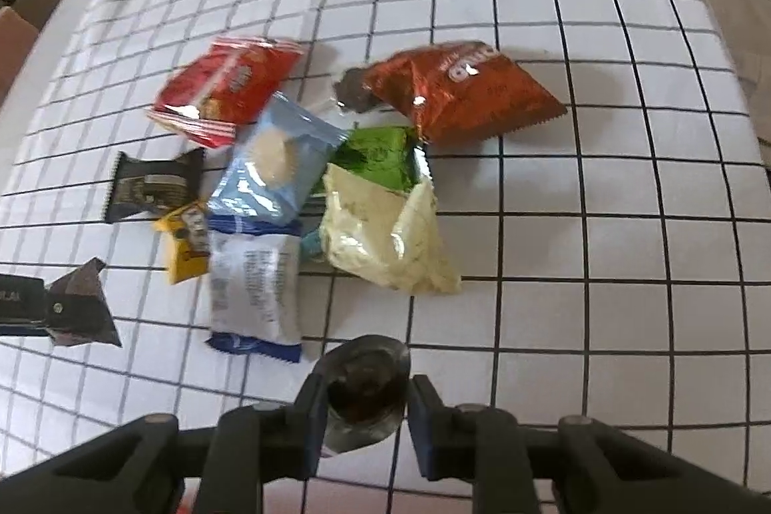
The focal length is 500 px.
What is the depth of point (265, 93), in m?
0.345
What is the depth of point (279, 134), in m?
0.280
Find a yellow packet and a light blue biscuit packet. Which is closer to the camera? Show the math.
Yellow packet: pixel (377, 233), depth ≈ 23.9 cm
Light blue biscuit packet: pixel (280, 160), depth ≈ 28.0 cm
Compare the depths: 23.9 < 28.0
Closer to the camera: yellow packet
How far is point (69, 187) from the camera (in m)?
0.397
